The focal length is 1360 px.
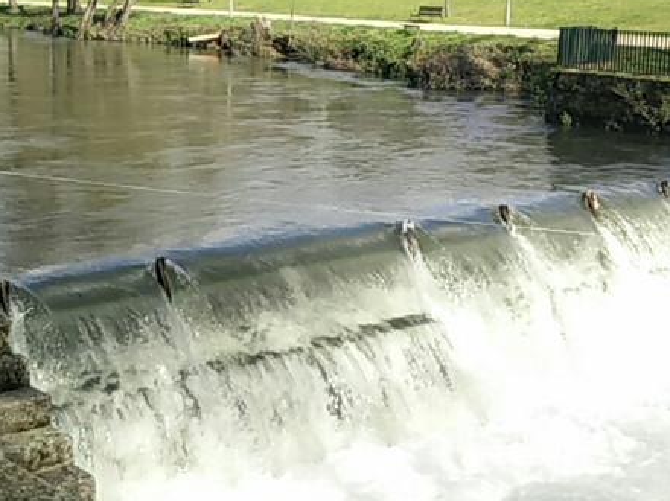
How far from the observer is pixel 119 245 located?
15135mm

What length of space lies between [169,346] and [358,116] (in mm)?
16480

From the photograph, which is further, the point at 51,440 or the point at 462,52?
the point at 462,52

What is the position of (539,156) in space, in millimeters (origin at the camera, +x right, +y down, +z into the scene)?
(3483, -1624, 23449)

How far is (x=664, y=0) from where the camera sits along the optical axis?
4654 centimetres

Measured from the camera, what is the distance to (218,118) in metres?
27.0

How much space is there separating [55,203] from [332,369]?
20.3ft

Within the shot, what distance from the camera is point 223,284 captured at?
12821 mm

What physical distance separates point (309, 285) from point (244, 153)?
9.35m

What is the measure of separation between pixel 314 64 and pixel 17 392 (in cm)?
3169

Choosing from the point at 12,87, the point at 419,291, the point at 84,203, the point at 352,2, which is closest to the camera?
the point at 419,291

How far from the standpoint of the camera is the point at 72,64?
37098 millimetres

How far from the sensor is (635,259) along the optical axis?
17.1m

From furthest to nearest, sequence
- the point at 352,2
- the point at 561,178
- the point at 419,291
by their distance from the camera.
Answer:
the point at 352,2 → the point at 561,178 → the point at 419,291

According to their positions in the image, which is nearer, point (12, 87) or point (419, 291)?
point (419, 291)

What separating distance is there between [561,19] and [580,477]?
3369 cm

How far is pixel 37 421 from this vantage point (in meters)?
8.41

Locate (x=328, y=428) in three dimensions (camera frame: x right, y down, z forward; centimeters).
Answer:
(-7, 160, 1243)

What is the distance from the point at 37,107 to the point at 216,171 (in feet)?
26.9

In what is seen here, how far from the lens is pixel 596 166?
22.6m

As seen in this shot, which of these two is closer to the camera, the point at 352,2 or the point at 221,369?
the point at 221,369

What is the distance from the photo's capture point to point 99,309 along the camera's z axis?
11.8m

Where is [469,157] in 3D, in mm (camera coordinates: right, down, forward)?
(2246, -1563, 22903)
